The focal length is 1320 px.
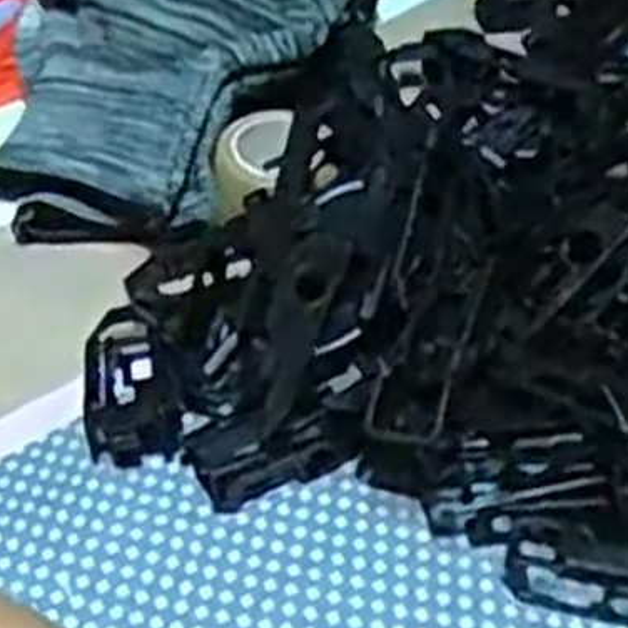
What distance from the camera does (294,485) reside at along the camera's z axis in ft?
1.084

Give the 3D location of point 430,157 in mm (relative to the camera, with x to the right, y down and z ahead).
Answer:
(30, -41, 352)

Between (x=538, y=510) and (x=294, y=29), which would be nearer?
(x=538, y=510)

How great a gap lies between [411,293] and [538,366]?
0.037 m

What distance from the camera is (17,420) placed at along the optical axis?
0.351 metres

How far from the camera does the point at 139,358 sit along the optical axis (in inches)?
14.23

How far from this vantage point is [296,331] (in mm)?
331

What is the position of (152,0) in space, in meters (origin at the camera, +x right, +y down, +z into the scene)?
(-0.054, -0.105, 0.437)

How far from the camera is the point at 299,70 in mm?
417

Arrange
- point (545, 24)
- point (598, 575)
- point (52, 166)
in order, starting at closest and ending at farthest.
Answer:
point (598, 575)
point (52, 166)
point (545, 24)

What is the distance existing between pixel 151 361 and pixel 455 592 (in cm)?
10.5

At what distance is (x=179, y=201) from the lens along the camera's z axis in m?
0.394

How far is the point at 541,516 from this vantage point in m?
0.312

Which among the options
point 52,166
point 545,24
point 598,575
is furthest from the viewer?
point 545,24

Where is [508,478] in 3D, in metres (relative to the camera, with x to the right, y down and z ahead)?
(0.044, 0.038, 0.315)

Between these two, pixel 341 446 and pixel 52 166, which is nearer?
pixel 341 446

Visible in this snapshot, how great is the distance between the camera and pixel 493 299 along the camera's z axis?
12.68 inches

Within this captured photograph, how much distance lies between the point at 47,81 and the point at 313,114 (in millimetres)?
114

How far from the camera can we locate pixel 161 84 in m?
0.418

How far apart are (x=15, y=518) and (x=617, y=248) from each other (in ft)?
0.522

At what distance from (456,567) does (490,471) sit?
0.076 ft

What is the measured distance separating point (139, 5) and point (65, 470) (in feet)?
0.573

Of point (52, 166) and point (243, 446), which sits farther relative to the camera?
point (52, 166)
